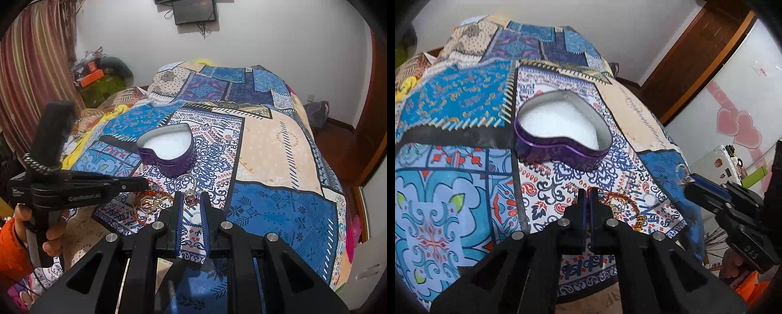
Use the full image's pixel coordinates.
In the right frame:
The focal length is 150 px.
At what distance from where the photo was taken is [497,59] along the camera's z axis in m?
0.269

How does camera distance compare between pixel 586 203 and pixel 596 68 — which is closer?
pixel 586 203

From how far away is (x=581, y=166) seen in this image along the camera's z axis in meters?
0.152

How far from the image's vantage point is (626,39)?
1.326 m

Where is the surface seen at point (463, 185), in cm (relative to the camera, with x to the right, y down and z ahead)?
(-10.7, 2.5, 9.1)

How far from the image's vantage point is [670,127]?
3.816ft

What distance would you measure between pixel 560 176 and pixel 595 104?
0.560 ft

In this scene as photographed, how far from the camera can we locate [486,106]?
0.148 m

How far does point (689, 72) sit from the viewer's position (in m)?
1.319

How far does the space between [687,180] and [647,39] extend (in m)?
2.059

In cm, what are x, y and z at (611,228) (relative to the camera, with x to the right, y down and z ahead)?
(1.2, 4.0, 7.4)

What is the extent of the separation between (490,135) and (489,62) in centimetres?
27.9

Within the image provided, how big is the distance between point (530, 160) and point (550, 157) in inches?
0.84

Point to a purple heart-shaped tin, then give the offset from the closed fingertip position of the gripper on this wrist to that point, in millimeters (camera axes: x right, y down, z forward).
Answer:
[561,147], offset (-24, -42, 2)

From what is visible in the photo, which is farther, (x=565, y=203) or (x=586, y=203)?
(x=565, y=203)

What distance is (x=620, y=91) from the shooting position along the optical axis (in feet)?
1.193

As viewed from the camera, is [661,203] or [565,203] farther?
[661,203]

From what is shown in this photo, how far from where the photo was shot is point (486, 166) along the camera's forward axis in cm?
11.6
